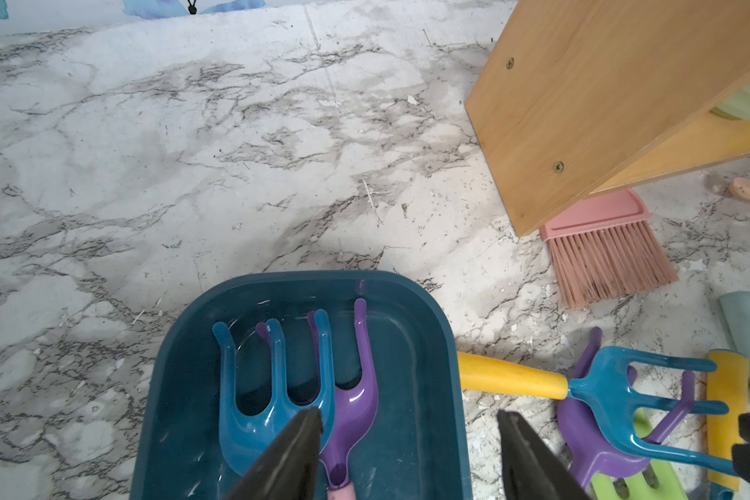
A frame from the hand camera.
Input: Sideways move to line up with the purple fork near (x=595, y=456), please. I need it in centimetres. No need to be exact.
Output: 14 cm to the right
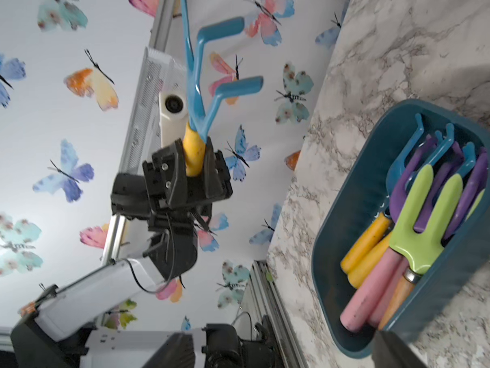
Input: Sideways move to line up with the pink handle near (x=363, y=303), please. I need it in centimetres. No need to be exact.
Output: 10 cm to the right
